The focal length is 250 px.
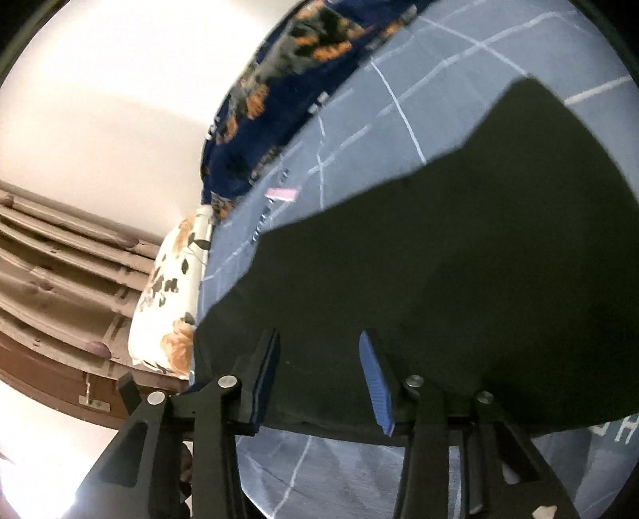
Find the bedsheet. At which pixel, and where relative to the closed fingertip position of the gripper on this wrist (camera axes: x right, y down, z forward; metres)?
[340,471], offset (0.014, 0.102, -0.002)

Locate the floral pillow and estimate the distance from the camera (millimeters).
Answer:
[172,304], 696 millimeters

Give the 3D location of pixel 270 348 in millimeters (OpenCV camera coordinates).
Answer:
(-19, 32, 97)

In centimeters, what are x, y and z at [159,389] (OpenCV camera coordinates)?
(-75.1, 56.1, 88.1)

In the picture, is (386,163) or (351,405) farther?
(386,163)

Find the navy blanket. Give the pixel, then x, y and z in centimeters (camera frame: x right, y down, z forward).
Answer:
(280, 100), at (-6.8, -30.6, 35.8)

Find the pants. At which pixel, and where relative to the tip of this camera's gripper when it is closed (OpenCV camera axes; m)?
[439, 280], offset (0.068, -0.032, -0.003)

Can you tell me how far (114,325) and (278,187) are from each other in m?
1.09

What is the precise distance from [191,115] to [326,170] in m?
0.56

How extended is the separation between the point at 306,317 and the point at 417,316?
105 mm

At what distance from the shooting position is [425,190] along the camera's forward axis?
0.496 feet

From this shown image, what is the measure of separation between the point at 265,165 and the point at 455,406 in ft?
1.70

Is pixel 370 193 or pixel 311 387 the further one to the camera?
pixel 370 193

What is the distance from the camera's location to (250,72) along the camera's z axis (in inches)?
15.89

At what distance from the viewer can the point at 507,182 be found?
0.335 ft

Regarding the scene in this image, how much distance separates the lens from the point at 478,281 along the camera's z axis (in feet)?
0.35

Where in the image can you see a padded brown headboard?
[60, 280]

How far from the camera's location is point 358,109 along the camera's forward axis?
0.859 ft

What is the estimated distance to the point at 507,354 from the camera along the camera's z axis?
0.08 meters

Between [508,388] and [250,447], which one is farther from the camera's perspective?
[250,447]

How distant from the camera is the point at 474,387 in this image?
0.09 meters

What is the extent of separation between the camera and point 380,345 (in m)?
0.10
